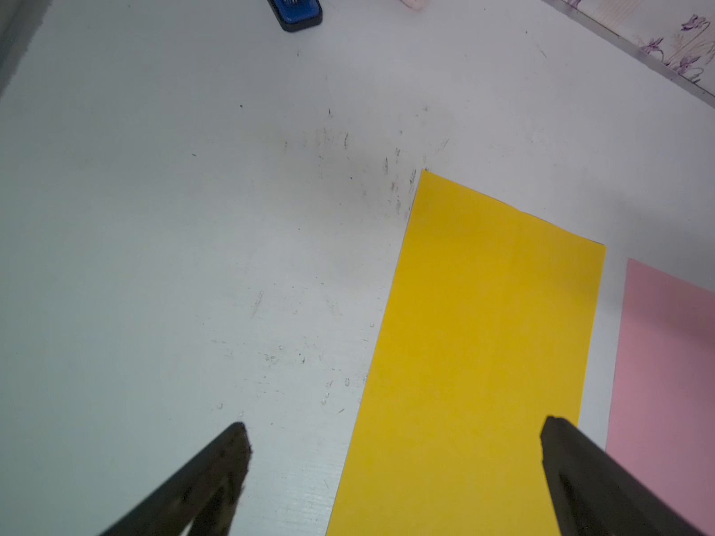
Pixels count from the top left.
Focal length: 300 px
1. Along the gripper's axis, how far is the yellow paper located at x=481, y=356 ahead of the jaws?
Roughly 143 millimeters.
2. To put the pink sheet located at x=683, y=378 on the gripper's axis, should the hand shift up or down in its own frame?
Shift down.
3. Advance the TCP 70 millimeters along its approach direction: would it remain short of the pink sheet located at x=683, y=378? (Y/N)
Y
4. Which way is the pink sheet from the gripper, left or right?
Easy: right.
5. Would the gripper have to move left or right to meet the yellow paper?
It's right for the yellow paper.
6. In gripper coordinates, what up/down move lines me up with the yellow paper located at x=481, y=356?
It's 103 millimeters down.
